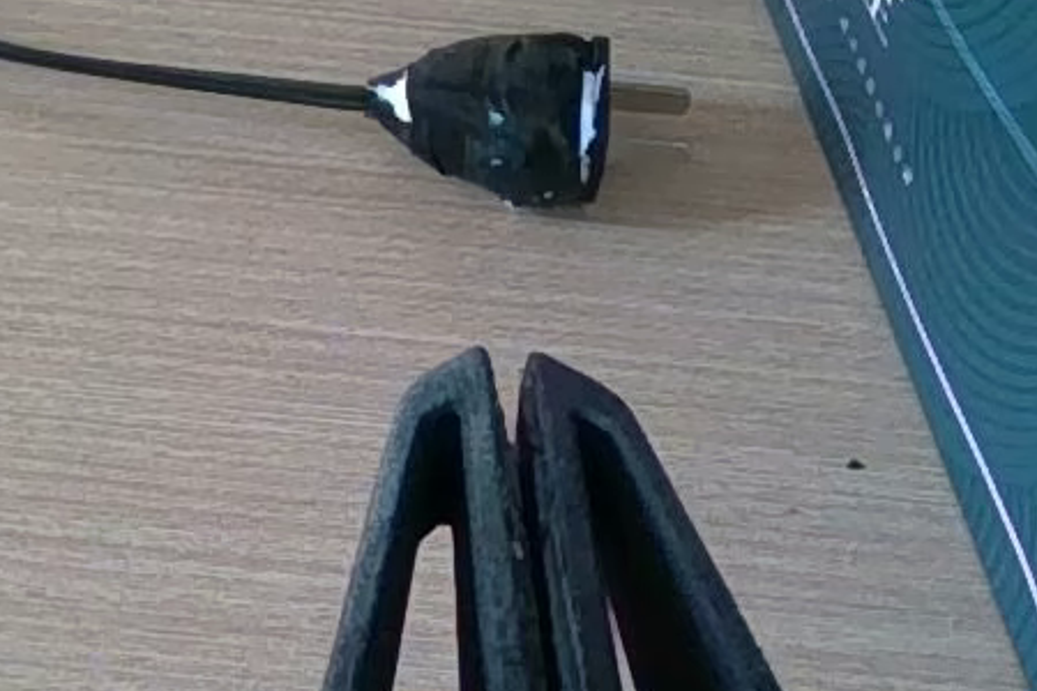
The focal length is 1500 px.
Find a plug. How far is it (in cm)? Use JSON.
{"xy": [505, 100], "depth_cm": 25.7}
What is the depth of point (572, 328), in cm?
26.2
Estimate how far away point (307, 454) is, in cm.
25.0
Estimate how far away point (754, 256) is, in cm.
27.0
